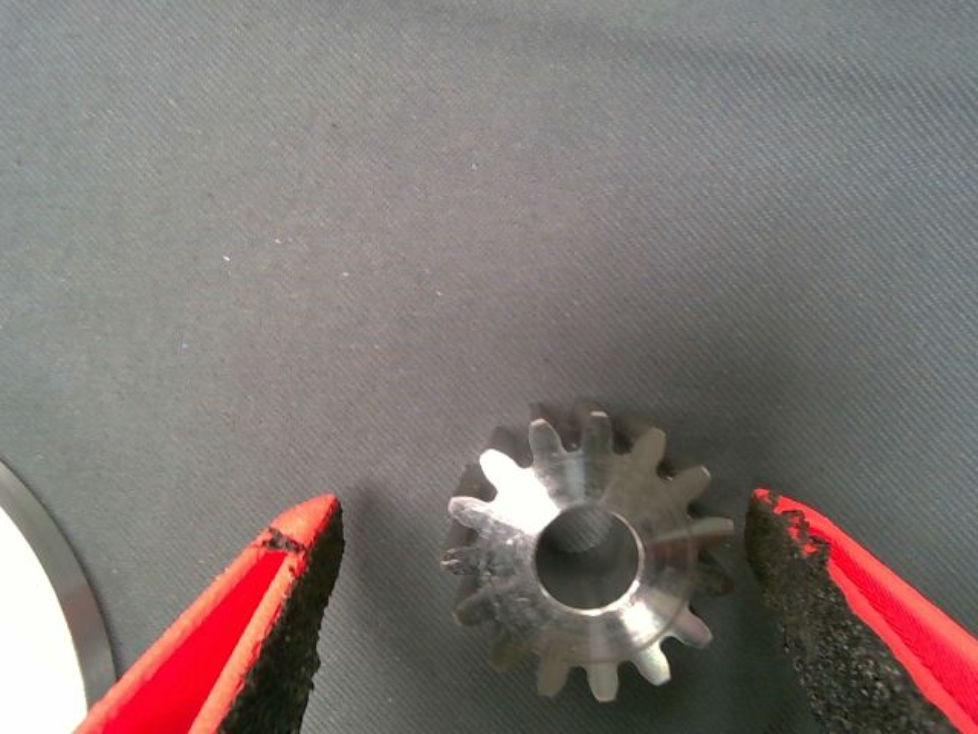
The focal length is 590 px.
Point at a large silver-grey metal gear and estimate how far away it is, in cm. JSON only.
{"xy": [578, 558], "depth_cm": 10.0}
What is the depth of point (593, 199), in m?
0.106
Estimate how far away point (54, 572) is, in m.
0.106
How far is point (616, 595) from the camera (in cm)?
8.4
